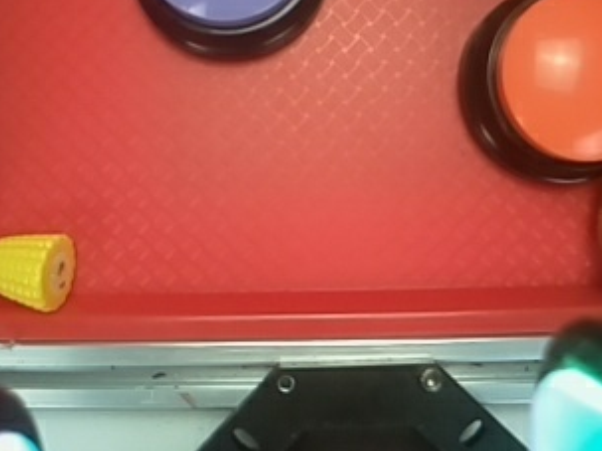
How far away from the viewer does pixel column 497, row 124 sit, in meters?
0.268 m

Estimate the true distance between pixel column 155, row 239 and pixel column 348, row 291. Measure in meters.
0.087 m

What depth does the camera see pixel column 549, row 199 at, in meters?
0.291 m

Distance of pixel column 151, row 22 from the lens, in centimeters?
28.5 cm

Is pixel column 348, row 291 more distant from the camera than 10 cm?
yep

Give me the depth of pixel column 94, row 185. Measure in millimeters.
285 mm

